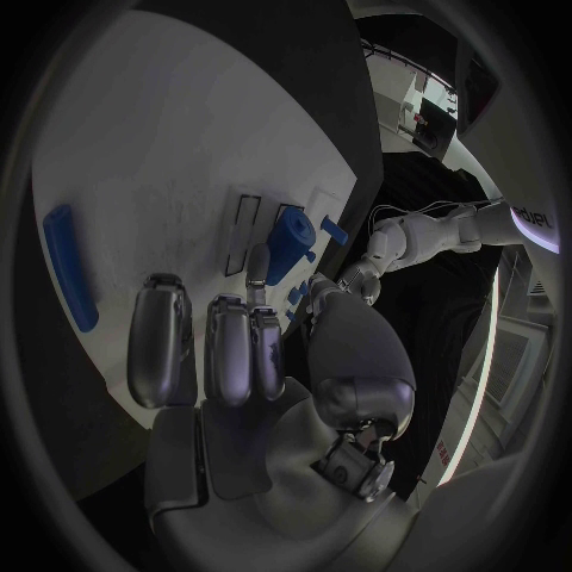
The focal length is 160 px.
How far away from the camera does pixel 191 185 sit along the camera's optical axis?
0.07 metres

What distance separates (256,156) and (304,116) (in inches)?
2.17

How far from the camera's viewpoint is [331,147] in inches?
6.16

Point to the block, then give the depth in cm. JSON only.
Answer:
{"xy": [290, 238], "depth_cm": 11.6}

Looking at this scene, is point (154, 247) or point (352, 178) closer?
point (154, 247)

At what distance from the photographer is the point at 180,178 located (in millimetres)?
68

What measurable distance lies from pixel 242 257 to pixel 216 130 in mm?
78

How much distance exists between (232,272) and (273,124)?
0.315 ft

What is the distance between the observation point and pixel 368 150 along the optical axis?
25.1cm

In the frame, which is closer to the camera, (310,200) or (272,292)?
(310,200)

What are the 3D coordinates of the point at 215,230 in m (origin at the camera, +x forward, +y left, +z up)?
(0.105, 0.048, 0.031)

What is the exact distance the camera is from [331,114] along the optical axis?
0.414 feet

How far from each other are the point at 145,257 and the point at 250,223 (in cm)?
7.4

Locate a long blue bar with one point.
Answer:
(69,266)

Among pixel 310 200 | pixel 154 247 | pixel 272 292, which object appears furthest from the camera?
pixel 272 292

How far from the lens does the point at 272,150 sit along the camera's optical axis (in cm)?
10.4

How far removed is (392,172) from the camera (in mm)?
975

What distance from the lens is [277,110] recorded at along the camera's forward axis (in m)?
0.09

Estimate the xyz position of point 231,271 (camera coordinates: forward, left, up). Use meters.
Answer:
(0.126, 0.041, 0.009)
